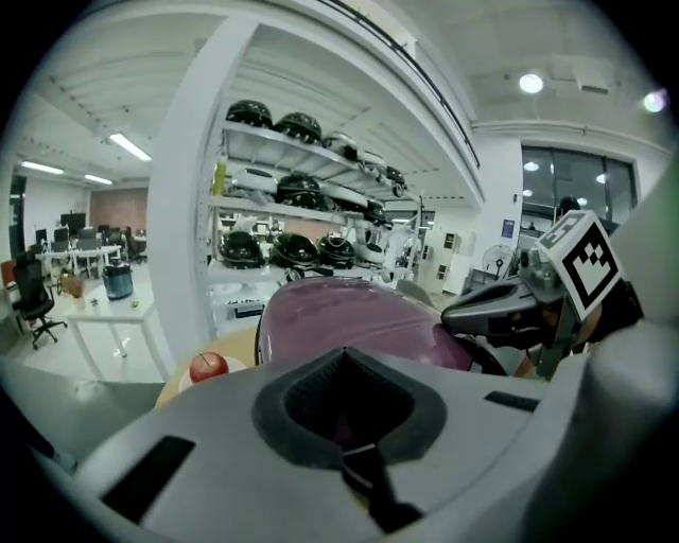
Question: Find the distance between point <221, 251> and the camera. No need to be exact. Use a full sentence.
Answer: Point <221, 251> is at a depth of 90cm.

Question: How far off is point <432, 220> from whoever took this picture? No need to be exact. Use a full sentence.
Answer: From the lens, point <432, 220> is about 451cm away.

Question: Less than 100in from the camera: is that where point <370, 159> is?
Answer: yes

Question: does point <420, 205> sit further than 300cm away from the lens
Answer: no

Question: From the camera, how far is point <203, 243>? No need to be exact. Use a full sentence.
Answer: The estimated depth of point <203, 243> from the camera is 68cm.

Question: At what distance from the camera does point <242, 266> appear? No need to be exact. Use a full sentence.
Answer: In camera coordinates, point <242, 266> has a depth of 93cm.

